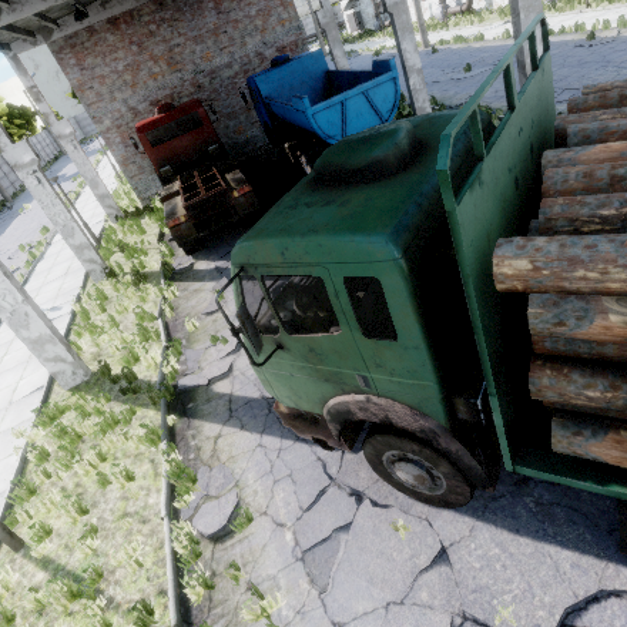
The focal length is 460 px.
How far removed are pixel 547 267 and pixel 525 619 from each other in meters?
3.56

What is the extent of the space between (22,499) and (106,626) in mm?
3417

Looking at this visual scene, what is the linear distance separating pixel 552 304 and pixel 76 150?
21855 millimetres

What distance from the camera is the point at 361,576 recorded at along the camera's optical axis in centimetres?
522

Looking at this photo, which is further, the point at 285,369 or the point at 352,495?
the point at 352,495

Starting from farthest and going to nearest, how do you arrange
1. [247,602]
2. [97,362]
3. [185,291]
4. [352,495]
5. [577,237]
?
[185,291] → [97,362] → [352,495] → [247,602] → [577,237]

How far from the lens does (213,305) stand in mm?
11271

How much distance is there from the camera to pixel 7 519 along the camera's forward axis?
7.69m

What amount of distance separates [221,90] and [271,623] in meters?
21.3

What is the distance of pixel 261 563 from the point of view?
5758mm

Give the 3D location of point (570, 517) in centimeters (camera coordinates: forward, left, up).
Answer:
(489, -266, -209)

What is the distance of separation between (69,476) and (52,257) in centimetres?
1539

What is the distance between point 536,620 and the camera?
14.1 feet

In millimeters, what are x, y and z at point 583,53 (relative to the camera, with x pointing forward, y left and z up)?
(17182, -10724, 10371)

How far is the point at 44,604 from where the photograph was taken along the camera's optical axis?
6.40 metres

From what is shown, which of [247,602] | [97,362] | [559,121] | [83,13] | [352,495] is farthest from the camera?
[83,13]

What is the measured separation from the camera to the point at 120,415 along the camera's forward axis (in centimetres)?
889

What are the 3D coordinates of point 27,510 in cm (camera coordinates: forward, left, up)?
(767, 459, -312)

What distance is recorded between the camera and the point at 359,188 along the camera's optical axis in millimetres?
3996

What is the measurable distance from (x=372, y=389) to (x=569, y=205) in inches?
93.5

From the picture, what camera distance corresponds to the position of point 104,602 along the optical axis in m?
6.10

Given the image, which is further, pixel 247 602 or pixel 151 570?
pixel 151 570

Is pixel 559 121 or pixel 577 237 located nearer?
pixel 577 237
